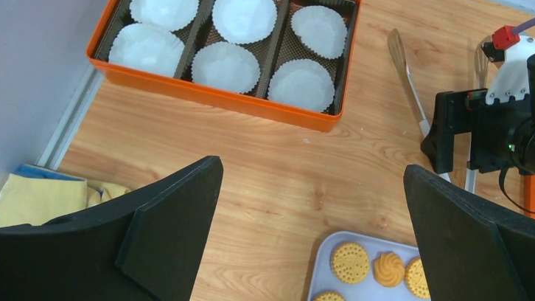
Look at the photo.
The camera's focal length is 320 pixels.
Q1. If I flick the yellow cloth @ column 39, row 198 sideways toward whichever left-or-right border of the image is farthest, does it go left or right?
A1. right

Q2. Moving the yellow cloth @ column 39, row 198 away from the photo's centre by pushing: which side is the pusher on, left or right?
A2. right

